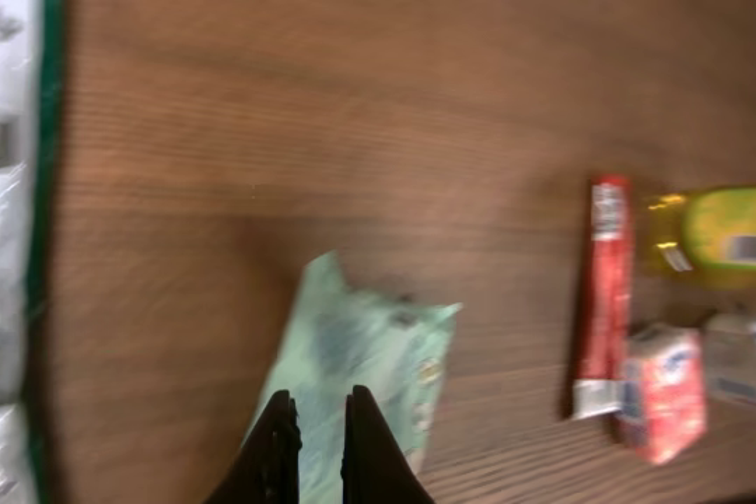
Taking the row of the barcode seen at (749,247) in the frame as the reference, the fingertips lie below it.
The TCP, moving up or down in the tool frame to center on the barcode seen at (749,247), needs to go 3.5 centimeters down.
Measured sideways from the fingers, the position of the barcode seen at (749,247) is 23.8 centimeters right.
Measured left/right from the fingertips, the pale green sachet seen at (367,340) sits 1.7 centimeters right.
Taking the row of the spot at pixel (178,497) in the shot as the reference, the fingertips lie above it.
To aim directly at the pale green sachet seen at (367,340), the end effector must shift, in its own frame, down.
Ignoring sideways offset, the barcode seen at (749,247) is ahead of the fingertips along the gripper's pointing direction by 15.6 centimeters.
